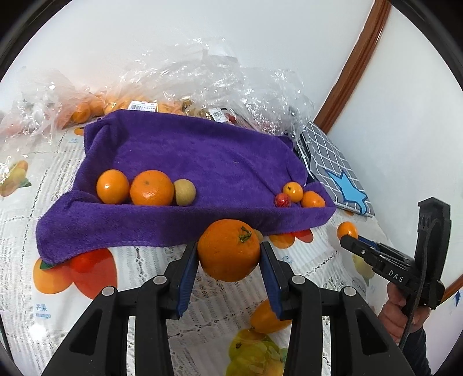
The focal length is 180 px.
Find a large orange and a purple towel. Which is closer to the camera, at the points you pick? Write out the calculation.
Large orange: pixel (229, 248), depth ≈ 10.0 cm
Purple towel: pixel (238, 169), depth ≈ 27.2 cm
Depths: 10.0 < 27.2
Closer to the camera: large orange
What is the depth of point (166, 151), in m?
0.240
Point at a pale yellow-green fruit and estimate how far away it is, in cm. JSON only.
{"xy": [185, 191], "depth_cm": 17.0}
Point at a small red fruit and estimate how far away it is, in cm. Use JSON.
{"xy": [282, 199], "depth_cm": 22.9}
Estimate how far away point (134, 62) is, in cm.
25.3
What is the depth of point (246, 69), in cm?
33.0
